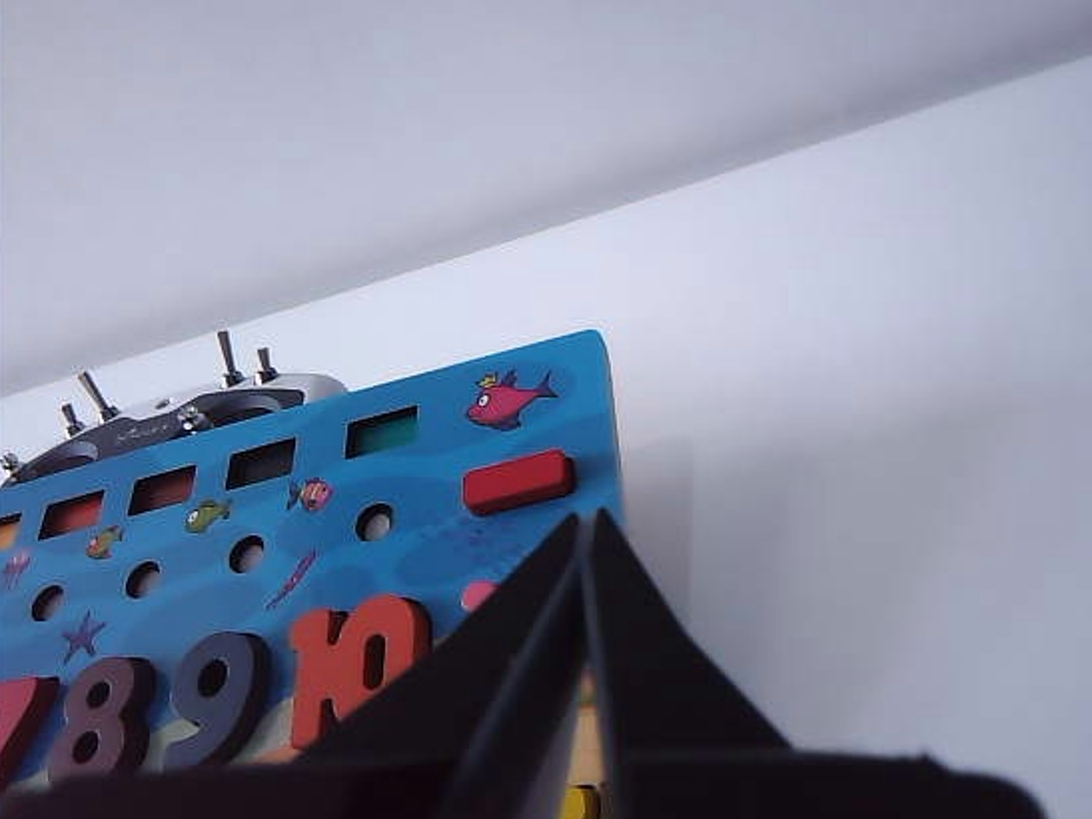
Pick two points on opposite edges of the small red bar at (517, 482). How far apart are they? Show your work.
Physical size ≈ 3.4 cm
Edges: (461, 497), (573, 468)
Size in pixels = √((573 − 461)² + (497 − 468)²) = 116 px
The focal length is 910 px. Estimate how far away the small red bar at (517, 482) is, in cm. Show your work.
Depth = focal length × physical size / size in pixels = 910 × 3.4 / 116 = 26.7 cm
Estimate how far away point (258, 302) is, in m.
0.619
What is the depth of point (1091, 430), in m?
0.290
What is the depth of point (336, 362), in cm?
52.6
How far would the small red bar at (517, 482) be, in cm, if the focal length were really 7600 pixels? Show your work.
Depth = focal length × physical size / size in pixels = 7600 × 3.4 / 116 = 222.8 cm
